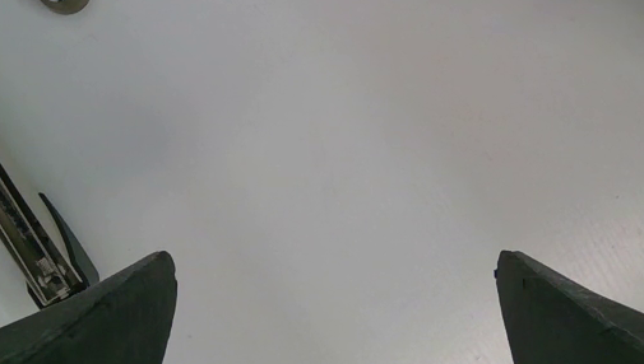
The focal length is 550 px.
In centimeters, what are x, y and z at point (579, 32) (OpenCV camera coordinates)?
(16.4, -9.5, 34.5)

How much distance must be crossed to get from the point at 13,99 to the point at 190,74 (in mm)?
97

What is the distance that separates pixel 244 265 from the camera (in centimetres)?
31.5

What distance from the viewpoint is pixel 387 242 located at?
12.72 inches

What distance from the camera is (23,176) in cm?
30.6

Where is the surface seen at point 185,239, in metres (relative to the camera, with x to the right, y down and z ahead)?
(-0.077, 0.033, 0.313)

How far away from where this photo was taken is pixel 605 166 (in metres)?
0.34

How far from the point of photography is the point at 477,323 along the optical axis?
0.32m

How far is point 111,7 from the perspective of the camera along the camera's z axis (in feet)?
1.05

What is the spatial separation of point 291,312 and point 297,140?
99mm

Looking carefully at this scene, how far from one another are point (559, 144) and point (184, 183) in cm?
22.8

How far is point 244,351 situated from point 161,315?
184mm

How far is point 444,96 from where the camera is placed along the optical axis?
33.3 centimetres

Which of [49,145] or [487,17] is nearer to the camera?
[49,145]

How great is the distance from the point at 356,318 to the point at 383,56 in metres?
0.16

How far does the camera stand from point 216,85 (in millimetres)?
321

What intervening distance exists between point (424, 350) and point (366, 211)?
89 millimetres

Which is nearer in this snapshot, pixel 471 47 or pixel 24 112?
pixel 24 112

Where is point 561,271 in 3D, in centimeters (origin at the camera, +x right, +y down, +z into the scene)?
(14.8, 5.6, 33.2)

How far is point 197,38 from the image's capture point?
32.2 centimetres
